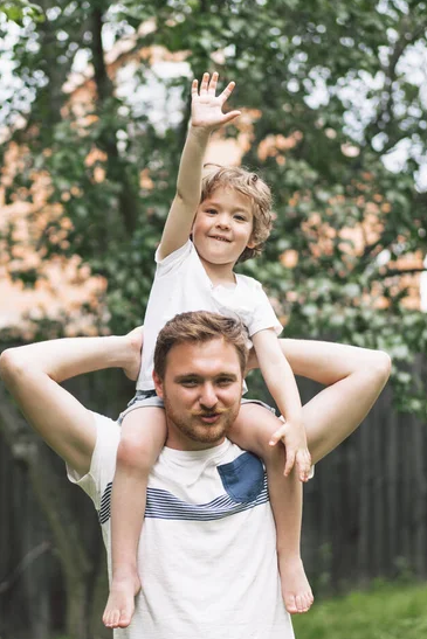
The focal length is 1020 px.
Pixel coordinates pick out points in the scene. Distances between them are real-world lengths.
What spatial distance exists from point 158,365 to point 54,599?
18.3ft

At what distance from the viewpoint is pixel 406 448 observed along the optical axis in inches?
311

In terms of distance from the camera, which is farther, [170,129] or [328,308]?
[170,129]

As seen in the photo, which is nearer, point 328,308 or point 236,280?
point 236,280

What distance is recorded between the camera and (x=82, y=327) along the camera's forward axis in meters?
6.04

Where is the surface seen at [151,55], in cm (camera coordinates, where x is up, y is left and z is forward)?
(138, 32, 530)

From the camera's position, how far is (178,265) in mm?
2359

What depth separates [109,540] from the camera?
212 cm

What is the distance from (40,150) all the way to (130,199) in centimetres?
51

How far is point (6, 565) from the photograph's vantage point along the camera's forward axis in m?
7.25

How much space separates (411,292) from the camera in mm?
5249

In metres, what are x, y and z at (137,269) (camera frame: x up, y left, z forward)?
(0.22, 0.33, 4.40)

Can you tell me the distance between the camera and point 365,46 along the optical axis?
4.86 metres

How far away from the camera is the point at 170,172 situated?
4875 mm

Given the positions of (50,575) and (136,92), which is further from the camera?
(50,575)

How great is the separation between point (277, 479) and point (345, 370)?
0.97 feet

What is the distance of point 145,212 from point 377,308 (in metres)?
1.34

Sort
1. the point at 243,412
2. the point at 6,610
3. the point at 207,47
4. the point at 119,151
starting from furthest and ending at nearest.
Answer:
the point at 6,610 → the point at 119,151 → the point at 207,47 → the point at 243,412

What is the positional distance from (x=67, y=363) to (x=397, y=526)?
19.9 feet

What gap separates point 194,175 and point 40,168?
2389 millimetres

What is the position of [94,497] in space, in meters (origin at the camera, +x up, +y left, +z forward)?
(-0.39, 0.26, 2.24)

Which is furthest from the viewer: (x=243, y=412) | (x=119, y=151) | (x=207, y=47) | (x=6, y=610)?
(x=6, y=610)

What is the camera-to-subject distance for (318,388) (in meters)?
7.47
